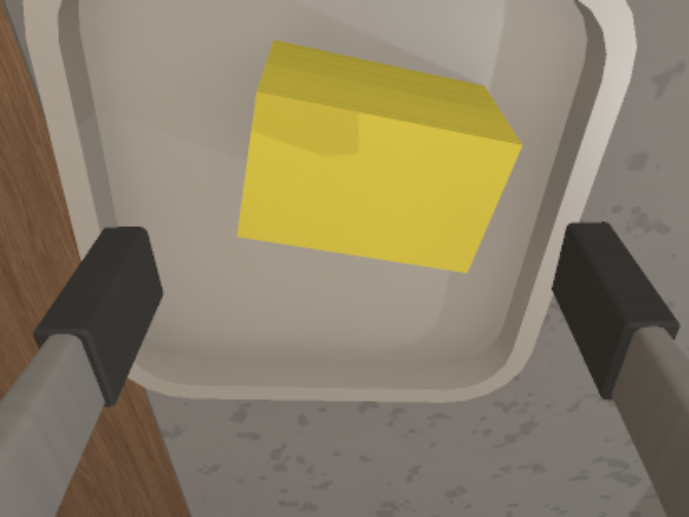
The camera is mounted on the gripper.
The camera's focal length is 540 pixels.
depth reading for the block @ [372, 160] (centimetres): 11.3
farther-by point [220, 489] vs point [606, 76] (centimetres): 13.3
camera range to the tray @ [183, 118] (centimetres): 14.3
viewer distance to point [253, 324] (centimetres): 19.1
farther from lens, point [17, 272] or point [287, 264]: point [17, 272]
